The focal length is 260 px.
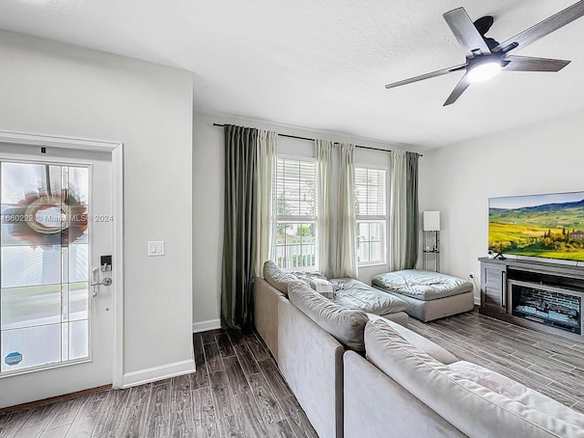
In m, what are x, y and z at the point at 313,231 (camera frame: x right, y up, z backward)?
(0.34, -0.19, -4.13)

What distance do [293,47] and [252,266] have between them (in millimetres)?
2527

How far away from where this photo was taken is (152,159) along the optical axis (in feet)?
7.56

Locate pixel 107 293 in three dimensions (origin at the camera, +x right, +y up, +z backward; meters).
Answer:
(-1.55, -0.63, -2.24)

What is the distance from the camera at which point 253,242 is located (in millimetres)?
3541

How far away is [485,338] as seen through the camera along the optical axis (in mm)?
3068

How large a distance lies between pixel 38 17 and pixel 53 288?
195cm

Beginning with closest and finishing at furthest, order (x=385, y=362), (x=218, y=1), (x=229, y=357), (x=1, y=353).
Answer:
(x=385, y=362)
(x=218, y=1)
(x=1, y=353)
(x=229, y=357)

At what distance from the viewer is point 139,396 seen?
211 centimetres

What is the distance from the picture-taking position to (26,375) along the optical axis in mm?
2009

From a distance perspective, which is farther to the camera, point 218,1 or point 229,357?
point 229,357

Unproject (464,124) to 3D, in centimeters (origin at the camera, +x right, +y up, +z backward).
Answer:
(253, 137, -376)

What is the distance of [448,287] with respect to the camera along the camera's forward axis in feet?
12.2

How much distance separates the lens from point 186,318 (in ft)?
7.94

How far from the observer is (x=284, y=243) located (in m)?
3.94

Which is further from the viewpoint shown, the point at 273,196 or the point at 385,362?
the point at 273,196

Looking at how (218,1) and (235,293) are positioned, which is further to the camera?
(235,293)

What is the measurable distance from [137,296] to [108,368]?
2.07ft

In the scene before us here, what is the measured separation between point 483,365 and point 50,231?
3997mm

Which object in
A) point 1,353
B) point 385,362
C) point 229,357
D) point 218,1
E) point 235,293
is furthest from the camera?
point 235,293

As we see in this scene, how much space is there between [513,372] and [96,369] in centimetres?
366

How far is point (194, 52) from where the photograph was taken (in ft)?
7.16

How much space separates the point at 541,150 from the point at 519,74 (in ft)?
5.91
